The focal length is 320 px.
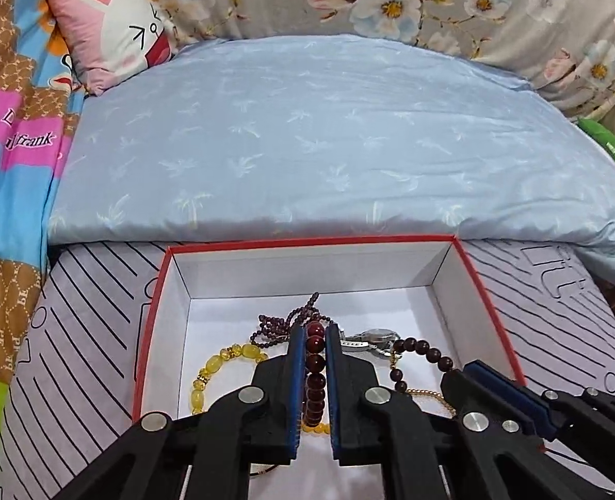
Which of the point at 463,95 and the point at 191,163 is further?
the point at 463,95

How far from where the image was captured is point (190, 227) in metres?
0.286

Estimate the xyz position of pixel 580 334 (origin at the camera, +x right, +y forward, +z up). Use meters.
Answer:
(0.292, 0.237, -0.091)

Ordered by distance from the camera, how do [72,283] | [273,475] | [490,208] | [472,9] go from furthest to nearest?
[472,9], [490,208], [72,283], [273,475]

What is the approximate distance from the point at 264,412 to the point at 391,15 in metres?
1.069

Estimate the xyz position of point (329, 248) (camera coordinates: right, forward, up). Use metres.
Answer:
(0.016, 0.238, 0.001)

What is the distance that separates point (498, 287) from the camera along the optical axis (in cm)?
28.2

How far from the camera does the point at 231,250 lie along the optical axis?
9.00 inches

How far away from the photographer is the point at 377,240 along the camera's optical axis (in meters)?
0.237

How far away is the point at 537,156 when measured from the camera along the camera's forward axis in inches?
17.99

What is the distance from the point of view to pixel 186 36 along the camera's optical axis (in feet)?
2.569

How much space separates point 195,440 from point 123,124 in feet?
1.708

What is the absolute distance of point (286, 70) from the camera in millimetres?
623

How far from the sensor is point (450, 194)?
1.074ft

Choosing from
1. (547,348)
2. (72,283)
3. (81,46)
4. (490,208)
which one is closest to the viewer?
(547,348)

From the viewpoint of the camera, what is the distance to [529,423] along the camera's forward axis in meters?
0.087

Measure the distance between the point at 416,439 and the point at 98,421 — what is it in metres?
0.235

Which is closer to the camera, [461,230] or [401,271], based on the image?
[401,271]

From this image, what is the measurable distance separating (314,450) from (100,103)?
0.700 meters

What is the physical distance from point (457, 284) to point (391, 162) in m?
0.190

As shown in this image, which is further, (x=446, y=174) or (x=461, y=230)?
(x=446, y=174)

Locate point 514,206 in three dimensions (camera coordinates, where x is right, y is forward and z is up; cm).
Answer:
(25.2, 32.6, 5.3)

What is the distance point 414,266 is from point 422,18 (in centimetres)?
93.6
